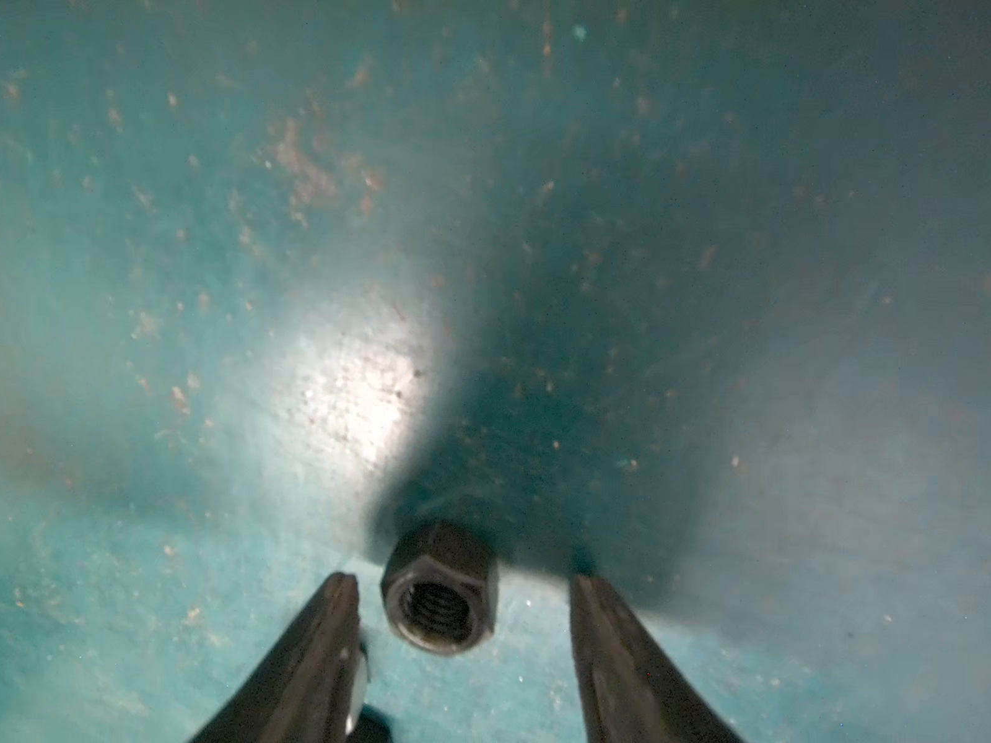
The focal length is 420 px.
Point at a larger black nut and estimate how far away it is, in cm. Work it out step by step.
Position in the image: (440, 574)
Edge pixels: (381, 588), (496, 588)
Span in pixels = 496 − 381 = 115 px
Actual span ≈ 2.5 cm
Depth = focal length × actual span ÷ span in pixels = 420 × 2.5 ÷ 115 = 9.1 cm
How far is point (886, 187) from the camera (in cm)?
6.4
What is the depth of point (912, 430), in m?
0.07
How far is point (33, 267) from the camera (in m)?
0.10
